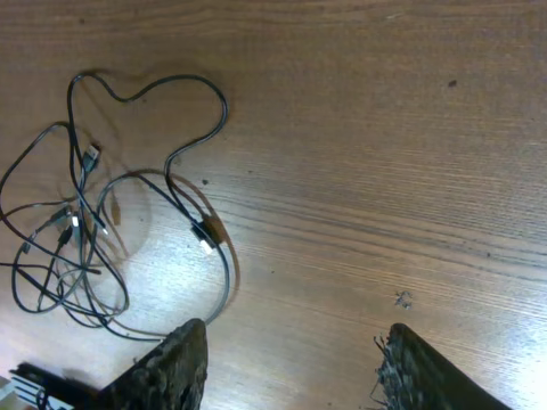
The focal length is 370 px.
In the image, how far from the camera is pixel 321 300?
329 mm

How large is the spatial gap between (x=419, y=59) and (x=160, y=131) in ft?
0.769

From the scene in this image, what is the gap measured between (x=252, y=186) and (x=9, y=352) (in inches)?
24.14

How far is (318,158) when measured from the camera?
11.32 inches

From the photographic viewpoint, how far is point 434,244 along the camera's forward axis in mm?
266

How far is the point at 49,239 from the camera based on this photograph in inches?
19.51

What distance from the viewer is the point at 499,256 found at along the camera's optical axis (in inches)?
9.75

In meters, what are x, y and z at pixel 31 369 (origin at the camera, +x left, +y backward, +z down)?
(0.403, -0.644, 0.275)

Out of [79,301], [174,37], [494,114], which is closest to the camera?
[494,114]

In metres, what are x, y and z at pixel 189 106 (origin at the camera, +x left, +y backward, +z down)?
(0.072, -0.328, -0.086)

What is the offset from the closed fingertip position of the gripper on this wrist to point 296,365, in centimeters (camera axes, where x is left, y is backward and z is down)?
(-1.7, -27.4, 12.6)

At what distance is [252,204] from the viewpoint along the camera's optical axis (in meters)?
0.331

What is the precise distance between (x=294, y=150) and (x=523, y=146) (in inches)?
6.25

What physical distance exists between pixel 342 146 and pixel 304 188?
1.89 inches

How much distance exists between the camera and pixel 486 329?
0.881 ft

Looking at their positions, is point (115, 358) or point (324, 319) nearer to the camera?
point (324, 319)

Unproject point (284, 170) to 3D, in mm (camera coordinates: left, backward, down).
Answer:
(-10, -305, -29)

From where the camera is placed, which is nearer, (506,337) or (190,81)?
(506,337)

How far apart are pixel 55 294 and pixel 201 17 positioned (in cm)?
43.7

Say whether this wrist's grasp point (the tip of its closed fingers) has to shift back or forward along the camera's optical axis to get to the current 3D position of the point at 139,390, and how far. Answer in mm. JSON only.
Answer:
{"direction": "back", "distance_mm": 33}

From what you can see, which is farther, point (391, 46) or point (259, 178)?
point (259, 178)

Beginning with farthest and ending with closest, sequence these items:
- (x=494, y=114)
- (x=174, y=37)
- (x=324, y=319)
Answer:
1. (x=324, y=319)
2. (x=174, y=37)
3. (x=494, y=114)

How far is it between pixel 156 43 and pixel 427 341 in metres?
0.338

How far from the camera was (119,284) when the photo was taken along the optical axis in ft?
1.506

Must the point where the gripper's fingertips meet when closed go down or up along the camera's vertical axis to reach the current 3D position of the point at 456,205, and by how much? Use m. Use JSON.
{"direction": "up", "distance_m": 0.034}

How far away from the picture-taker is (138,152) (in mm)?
374

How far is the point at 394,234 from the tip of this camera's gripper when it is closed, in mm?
204
